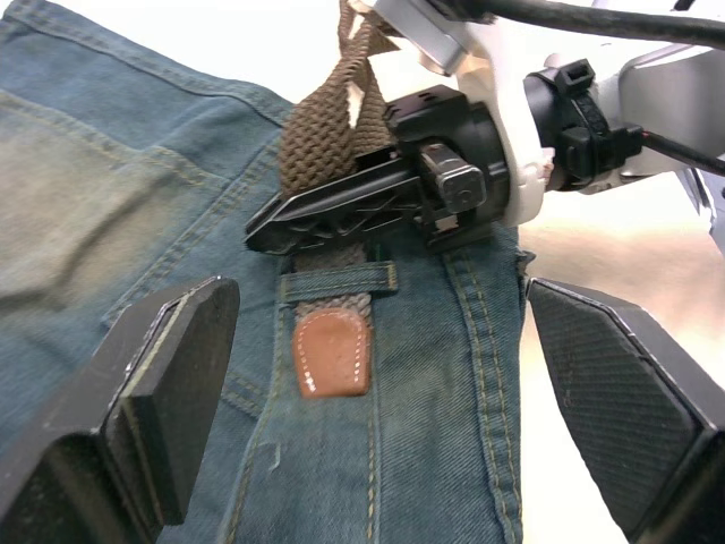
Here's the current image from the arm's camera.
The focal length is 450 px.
The distance from the camera to the point at (672, 274) is 272 mm.
The distance from the camera to the point at (715, 118) is 188 mm.
The distance from the camera to the point at (53, 367) is 209 mm.
